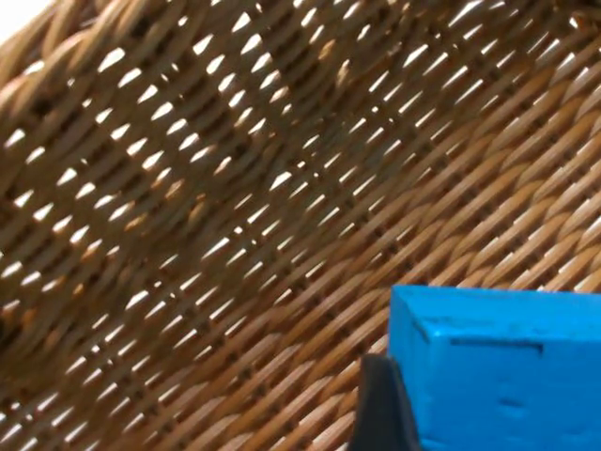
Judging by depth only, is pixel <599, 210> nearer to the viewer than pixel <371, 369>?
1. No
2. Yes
1.
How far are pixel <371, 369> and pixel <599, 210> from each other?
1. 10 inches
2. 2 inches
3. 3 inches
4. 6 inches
4.
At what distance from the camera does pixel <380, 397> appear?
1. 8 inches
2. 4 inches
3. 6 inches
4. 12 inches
2.
